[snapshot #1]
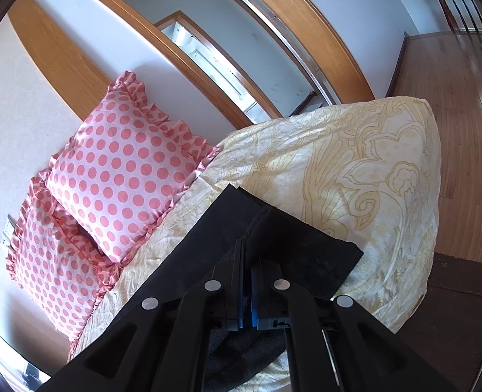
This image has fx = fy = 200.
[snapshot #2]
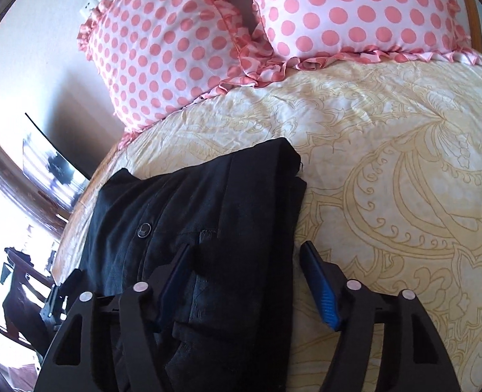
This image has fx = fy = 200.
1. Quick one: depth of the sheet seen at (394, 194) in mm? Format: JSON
{"estimate_mm": 105}
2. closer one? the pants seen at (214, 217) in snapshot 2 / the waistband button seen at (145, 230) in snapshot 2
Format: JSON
{"estimate": "pants"}
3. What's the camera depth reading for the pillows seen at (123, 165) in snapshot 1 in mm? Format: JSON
{"estimate_mm": 431}
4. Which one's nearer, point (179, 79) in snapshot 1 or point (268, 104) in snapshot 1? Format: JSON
{"estimate": "point (179, 79) in snapshot 1"}
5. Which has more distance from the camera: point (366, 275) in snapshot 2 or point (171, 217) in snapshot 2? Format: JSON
{"estimate": "point (171, 217) in snapshot 2"}
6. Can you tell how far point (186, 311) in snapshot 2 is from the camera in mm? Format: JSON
{"estimate_mm": 104}
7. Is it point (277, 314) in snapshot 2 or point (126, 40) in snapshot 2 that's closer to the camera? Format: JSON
{"estimate": "point (277, 314) in snapshot 2"}
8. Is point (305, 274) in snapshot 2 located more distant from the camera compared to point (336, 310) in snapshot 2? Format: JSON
{"estimate": true}
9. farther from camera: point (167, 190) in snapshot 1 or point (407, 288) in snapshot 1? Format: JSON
{"estimate": "point (167, 190) in snapshot 1"}
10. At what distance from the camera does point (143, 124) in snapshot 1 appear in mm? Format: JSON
{"estimate_mm": 461}
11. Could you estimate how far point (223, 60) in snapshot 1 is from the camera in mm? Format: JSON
{"estimate_mm": 2039}
